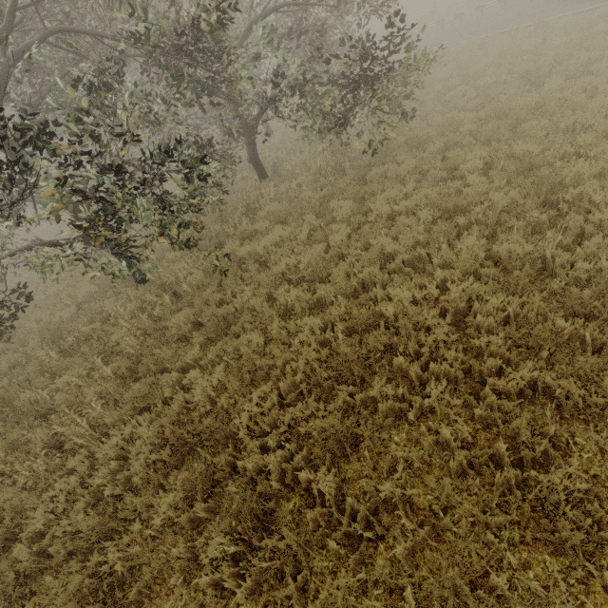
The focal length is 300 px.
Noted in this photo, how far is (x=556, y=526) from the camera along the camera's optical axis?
8.80 feet

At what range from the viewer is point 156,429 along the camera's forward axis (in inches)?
177

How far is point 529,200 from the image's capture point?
5551 mm

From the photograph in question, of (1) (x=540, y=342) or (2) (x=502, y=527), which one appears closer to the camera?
(2) (x=502, y=527)

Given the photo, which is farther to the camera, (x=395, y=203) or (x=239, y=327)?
(x=395, y=203)

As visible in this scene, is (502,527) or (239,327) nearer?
(502,527)

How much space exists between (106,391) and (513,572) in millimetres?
7029

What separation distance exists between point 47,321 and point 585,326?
13552 millimetres

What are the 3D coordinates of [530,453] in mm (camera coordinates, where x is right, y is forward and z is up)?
(2216, 2973, -1463)

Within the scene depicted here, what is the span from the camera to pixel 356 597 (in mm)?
2934

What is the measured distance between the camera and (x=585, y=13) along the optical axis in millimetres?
15062

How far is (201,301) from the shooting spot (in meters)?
7.57

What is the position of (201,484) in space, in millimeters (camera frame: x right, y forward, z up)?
(-1374, 4090, -2422)

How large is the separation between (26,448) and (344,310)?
21.4 feet

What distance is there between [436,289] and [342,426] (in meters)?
2.98

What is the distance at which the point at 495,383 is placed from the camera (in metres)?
3.78

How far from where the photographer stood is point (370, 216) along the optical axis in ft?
23.6

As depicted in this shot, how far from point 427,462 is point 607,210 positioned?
488cm

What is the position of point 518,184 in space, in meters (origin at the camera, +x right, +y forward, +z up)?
(4.59, 6.51, 2.55)

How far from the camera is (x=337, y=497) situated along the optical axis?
361 cm

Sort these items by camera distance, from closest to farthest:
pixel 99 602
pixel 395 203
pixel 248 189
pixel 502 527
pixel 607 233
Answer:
pixel 502 527 → pixel 99 602 → pixel 607 233 → pixel 395 203 → pixel 248 189

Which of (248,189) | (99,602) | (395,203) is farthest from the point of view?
(248,189)

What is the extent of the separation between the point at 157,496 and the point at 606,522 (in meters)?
4.84
